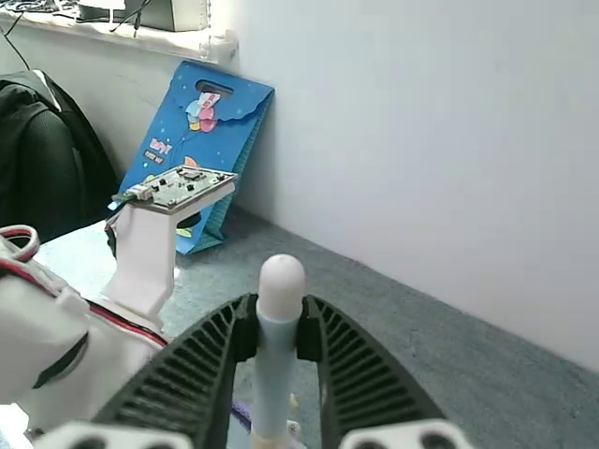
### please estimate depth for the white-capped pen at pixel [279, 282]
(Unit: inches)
approx. 4.5 in

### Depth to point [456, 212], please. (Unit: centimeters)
approx. 50.3 cm

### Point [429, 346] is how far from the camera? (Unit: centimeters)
approx. 46.0 cm

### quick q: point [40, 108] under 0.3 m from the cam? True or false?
false

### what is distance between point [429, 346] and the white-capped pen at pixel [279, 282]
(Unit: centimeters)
approx. 39.1 cm

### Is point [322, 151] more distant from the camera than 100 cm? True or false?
false

